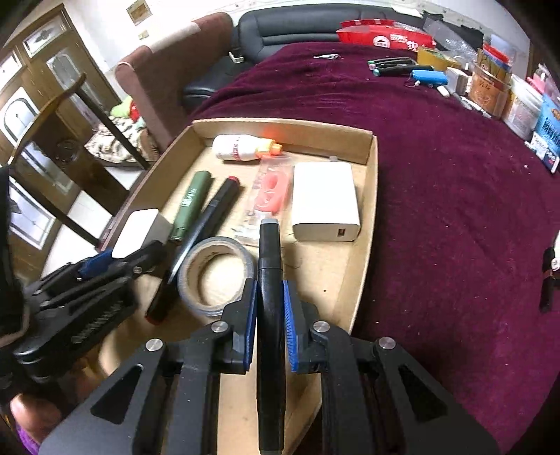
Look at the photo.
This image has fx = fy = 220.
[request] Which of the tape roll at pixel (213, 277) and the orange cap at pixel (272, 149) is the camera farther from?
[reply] orange cap
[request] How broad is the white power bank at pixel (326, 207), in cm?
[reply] 4.6
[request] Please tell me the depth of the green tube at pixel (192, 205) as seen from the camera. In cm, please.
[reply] 18.8
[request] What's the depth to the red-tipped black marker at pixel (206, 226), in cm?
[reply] 17.2
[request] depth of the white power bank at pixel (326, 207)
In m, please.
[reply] 0.141
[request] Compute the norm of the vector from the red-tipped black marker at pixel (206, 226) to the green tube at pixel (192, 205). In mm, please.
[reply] 32
